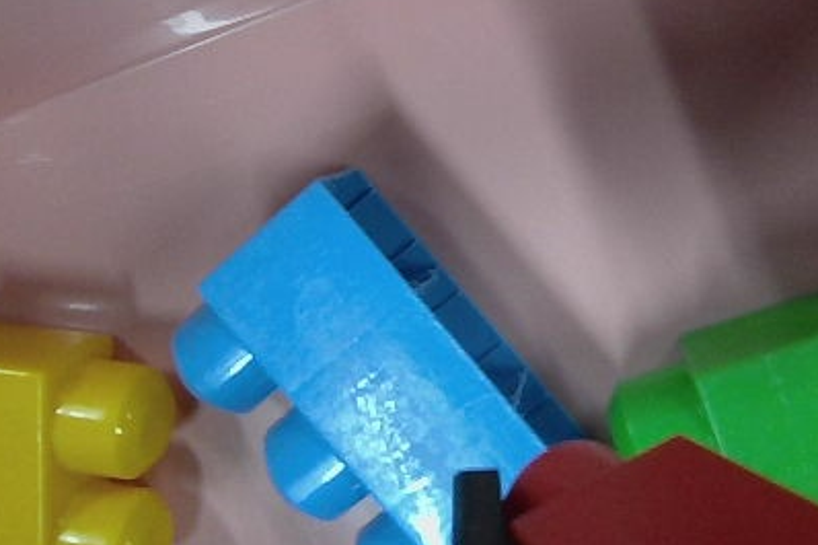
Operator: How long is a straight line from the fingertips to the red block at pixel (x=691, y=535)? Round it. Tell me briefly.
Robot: Around 4 cm, I'd say.
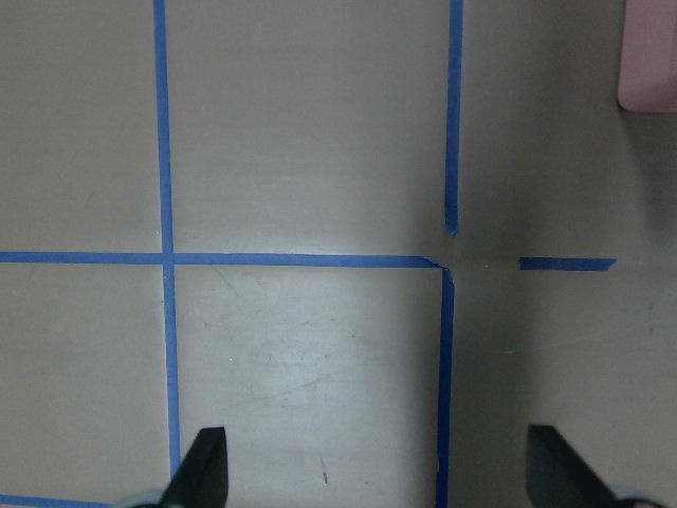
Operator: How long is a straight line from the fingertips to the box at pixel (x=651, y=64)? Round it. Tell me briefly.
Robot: Around 31 cm, I'd say.
